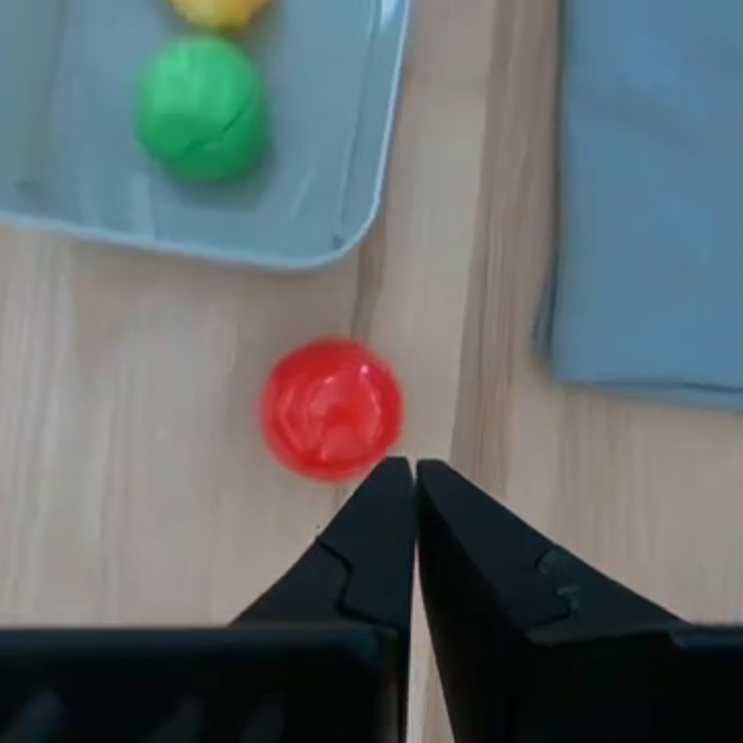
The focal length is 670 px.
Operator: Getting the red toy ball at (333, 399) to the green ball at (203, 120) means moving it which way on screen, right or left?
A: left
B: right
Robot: A
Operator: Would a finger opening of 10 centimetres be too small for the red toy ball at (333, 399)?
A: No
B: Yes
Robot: A
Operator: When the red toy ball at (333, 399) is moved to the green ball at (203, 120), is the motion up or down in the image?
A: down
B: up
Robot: B
